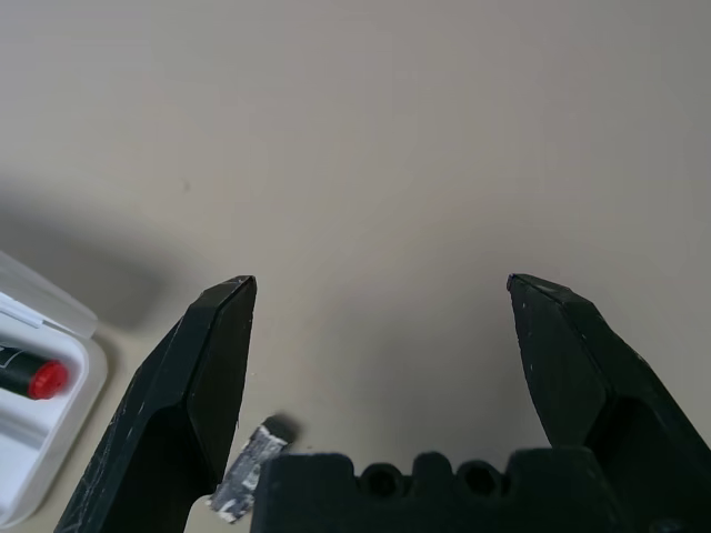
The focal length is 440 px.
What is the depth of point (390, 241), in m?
0.226
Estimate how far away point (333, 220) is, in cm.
22.9
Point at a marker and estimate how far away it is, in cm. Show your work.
Location: (33, 376)
Edge pixels: (23, 394), (36, 354)
Apparent size = √((36 − 23)² + (394 − 354)²) = 42 px
Actual size ≈ 1.8 cm
Distance from the camera = focal length × actual size ÷ apparent size = 440 × 1.8 ÷ 42 = 18.9 cm
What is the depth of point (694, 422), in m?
0.202
